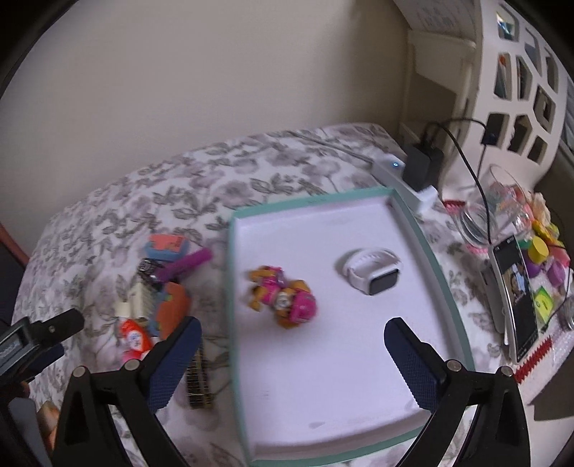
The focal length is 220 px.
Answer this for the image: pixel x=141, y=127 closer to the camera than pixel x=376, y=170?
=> No.
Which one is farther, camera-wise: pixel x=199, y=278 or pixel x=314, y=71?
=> Pixel x=314, y=71.
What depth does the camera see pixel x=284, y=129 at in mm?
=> 482 mm.
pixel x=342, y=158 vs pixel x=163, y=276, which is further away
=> Pixel x=342, y=158.
